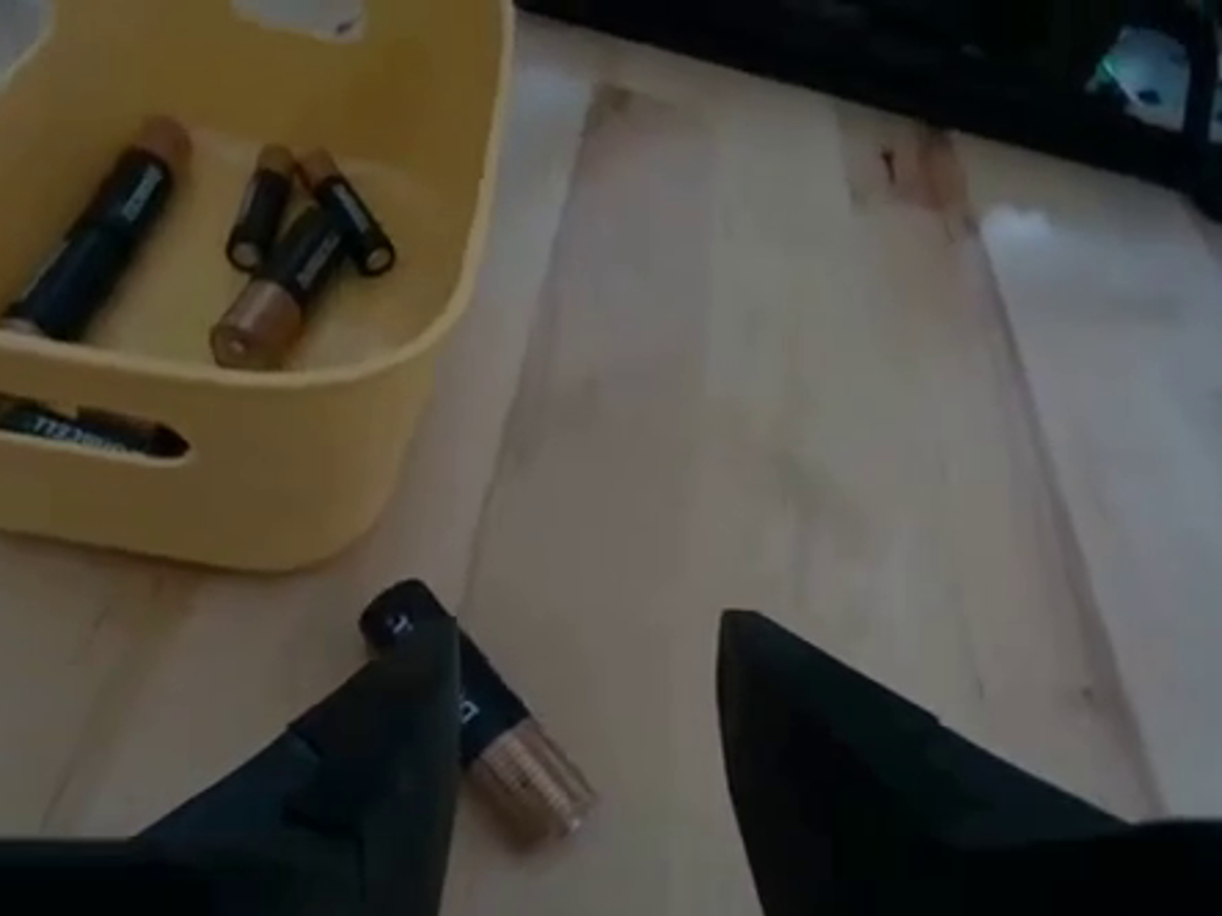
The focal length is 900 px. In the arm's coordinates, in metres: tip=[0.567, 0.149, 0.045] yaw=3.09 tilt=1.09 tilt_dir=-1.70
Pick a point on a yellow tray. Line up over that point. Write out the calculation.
Yellow tray: pixel (232, 471)
Spot straight below the gripper: (514, 789)
Offset right in the picture ≈ -0.048 m
Offset up in the picture ≈ 0.035 m
Picture right, in the arm's axes = (cos(yaw), sin(yaw)) = (cos(3.09), sin(3.09)) = (-0.999, 0.052)
Picture up, in the arm's axes = (-sin(yaw), cos(yaw)) = (-0.052, -0.999)
Move = offset right × picture right + offset up × picture up = -0.048 × (-0.999, 0.052) + 0.035 × (-0.052, -0.999) = (0.046, -0.037) m
Goal = tip + move = (0.567, 0.149) + (0.046, -0.037) = (0.613, 0.112) m
Length of the move = √(0.046² + (-0.037)²) = 0.059 m
Lined up before moving (within 0.02 m)? 0.059 ≥ 0.02, so no
